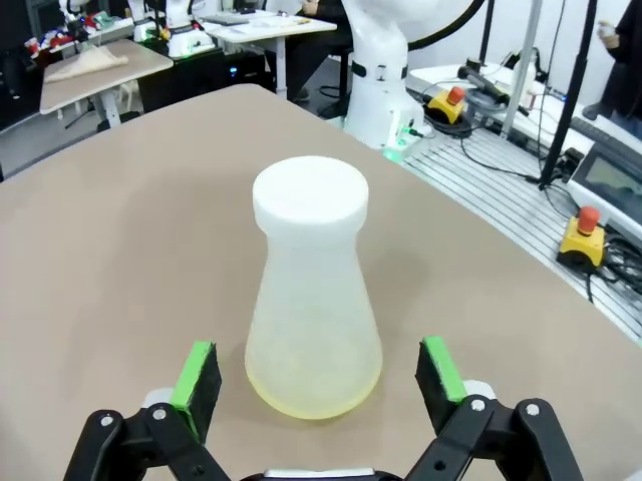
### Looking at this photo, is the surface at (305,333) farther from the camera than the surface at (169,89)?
no

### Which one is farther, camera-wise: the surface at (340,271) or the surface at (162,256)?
surface at (162,256)

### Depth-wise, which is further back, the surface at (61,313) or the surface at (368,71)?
surface at (368,71)

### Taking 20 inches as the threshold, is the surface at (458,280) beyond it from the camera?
no

